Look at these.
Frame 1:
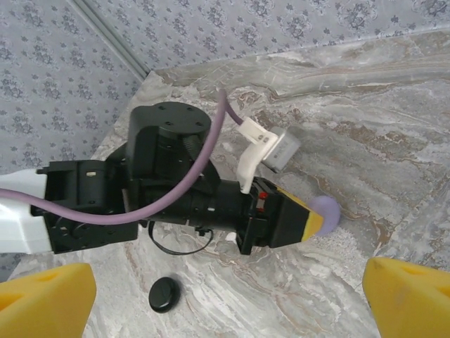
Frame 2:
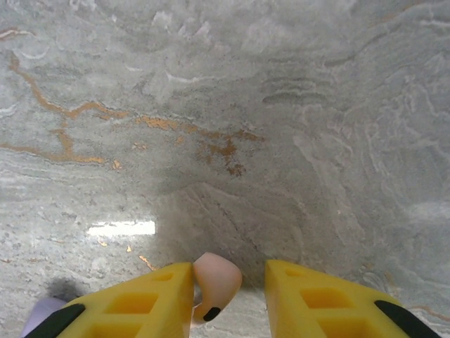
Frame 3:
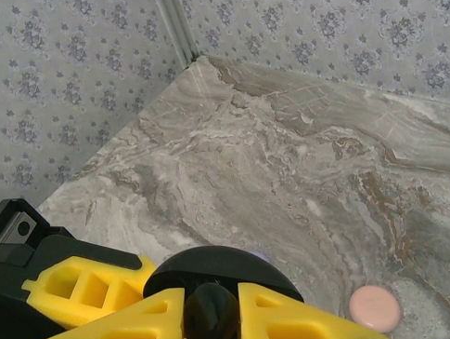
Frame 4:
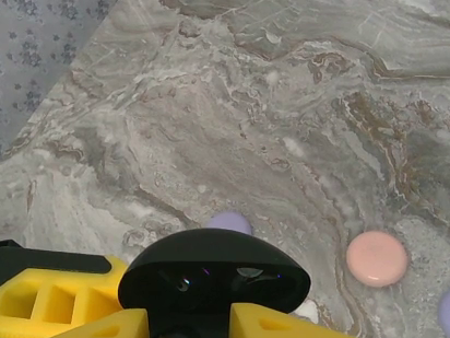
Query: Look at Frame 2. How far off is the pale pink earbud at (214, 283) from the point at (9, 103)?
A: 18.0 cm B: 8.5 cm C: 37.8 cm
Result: B
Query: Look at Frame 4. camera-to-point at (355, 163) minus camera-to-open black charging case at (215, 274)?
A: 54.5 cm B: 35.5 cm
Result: B
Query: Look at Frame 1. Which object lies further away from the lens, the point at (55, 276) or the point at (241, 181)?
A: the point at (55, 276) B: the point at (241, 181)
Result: B
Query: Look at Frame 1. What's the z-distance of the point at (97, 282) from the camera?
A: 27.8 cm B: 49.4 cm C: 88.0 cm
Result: B
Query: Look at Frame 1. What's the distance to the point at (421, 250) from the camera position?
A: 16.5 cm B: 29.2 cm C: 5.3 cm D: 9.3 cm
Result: B
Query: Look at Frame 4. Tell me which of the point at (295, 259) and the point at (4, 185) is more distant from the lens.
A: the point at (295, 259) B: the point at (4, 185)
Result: B
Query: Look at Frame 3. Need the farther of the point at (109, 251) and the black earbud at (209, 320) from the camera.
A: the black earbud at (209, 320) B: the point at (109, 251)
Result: B
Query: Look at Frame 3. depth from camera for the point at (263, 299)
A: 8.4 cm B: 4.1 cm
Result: A
